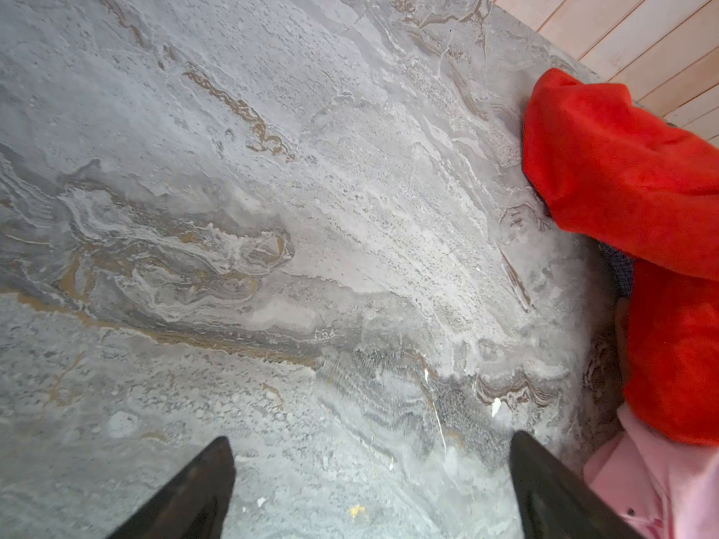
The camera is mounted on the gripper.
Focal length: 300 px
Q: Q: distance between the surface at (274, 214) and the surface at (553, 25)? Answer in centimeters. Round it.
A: They're about 41 cm apart.
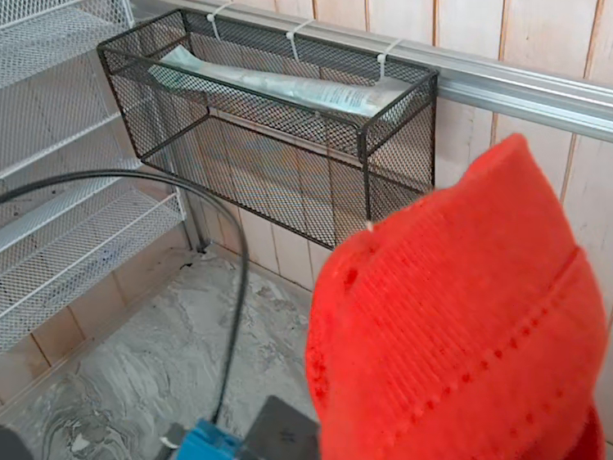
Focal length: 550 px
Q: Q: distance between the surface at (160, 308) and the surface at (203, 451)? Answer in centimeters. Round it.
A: They're about 68 cm apart.
